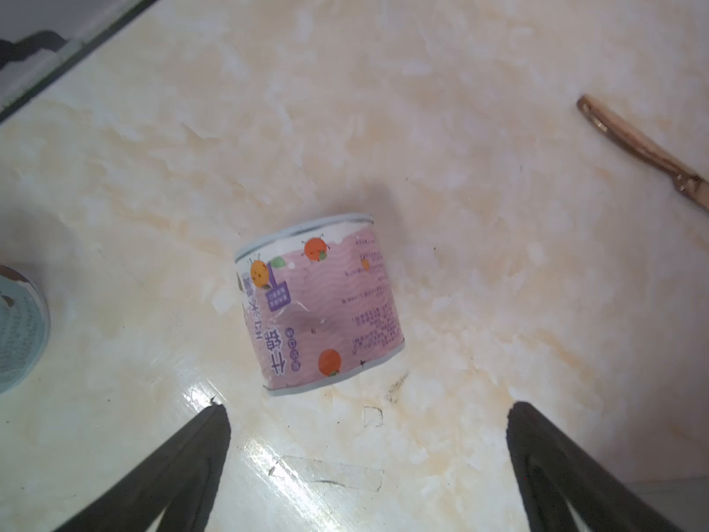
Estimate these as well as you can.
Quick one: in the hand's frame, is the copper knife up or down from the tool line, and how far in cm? 6.5 up
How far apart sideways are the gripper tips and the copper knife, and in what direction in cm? 20.0 to the right
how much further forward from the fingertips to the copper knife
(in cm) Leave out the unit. 18.6
